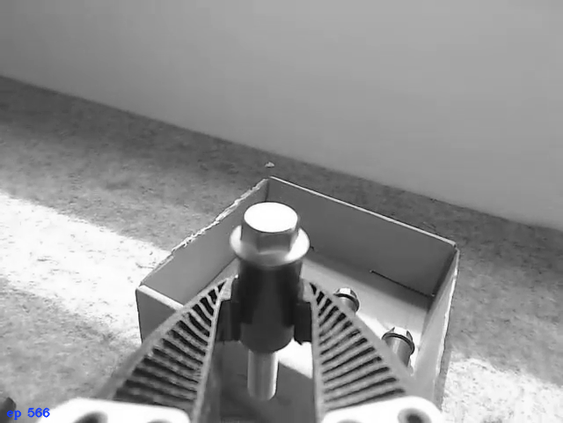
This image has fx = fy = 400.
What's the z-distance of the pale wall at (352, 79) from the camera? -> ~41.7 cm
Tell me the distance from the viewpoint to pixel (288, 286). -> ~10.8 cm
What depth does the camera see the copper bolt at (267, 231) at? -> ~9.8 cm
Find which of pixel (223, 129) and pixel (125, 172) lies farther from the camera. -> pixel (223, 129)
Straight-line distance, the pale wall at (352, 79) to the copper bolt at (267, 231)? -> ~35.6 cm
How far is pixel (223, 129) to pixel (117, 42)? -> ~16.3 cm
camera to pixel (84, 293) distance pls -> ~26.5 cm
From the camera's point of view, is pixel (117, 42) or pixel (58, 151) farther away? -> pixel (117, 42)
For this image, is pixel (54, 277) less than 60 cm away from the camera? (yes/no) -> yes
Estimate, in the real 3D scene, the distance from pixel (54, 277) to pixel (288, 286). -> ~23.3 cm
